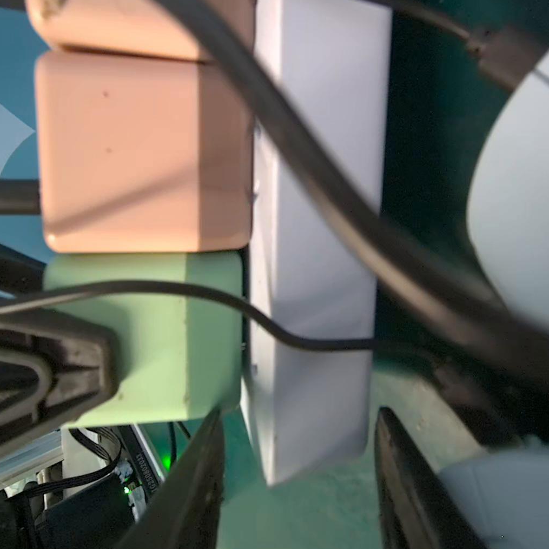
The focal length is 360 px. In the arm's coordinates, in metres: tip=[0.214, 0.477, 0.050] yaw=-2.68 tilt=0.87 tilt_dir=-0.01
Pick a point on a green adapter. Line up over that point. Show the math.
Green adapter: at (177, 352)
Where the gripper would land: (292, 443)
Gap right in the picture ~ -0.011 m
Gap up in the picture ~ 0.027 m
Picture right, in the arm's axes = (cos(yaw), sin(yaw)) = (cos(-2.68), sin(-2.68)) = (-0.895, -0.445)
Picture up, in the arm's axes = (-sin(yaw), cos(yaw)) = (0.445, -0.895)
Move = gap right * picture right + gap up * picture up = -0.011 * (-0.895, -0.445) + 0.027 * (0.445, -0.895) = (0.022, -0.019) m
New position = tip + move = (0.214, 0.477) + (0.022, -0.019) = (0.236, 0.458) m
Length of the move = sqrt(0.022**2 + (-0.019)**2) = 0.029 m
Lined up to begin with (within 0.02 m)? 0.029 >= 0.02, so no
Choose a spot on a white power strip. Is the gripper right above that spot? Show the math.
White power strip: at (348, 109)
Where the gripper would land: (292, 443)
Gap right in the picture ~ 0.017 m
Gap up in the picture ~ 0.077 m
Picture right, in the arm's axes = (cos(yaw), sin(yaw)) = (cos(-2.68), sin(-2.68)) = (-0.895, -0.445)
Picture up, in the arm's axes = (-sin(yaw), cos(yaw)) = (0.445, -0.895)
Move = gap right * picture right + gap up * picture up = 0.017 * (-0.895, -0.445) + 0.077 * (0.445, -0.895) = (0.019, -0.076) m
New position = tip + move = (0.214, 0.477) + (0.019, -0.076) = (0.233, 0.401) m
Length of the move = sqrt(0.019**2 + (-0.076)**2) = 0.078 m
Lined up (within 0.02 m)? 0.078 >= 0.02, so no
